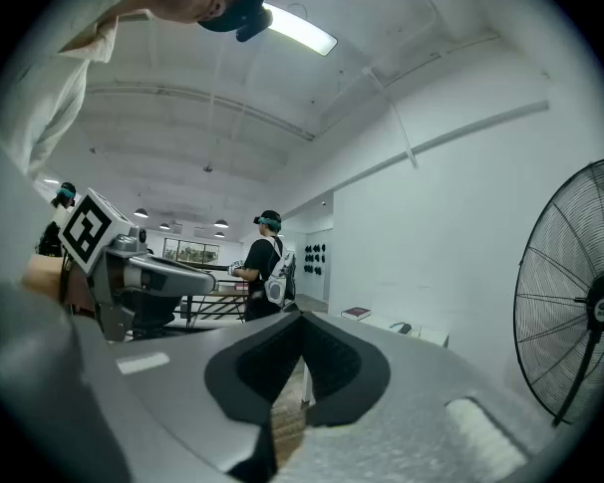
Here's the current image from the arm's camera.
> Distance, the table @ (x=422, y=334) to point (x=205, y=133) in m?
4.07m or so.
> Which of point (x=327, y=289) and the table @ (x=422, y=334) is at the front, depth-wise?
The table @ (x=422, y=334) is closer.
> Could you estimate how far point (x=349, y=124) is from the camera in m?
Point (x=349, y=124) sits about 1.60m away.
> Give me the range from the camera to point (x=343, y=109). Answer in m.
Estimated at 1.66m.
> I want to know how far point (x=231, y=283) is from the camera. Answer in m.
I'd estimate 2.04m.
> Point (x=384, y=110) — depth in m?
1.16m.
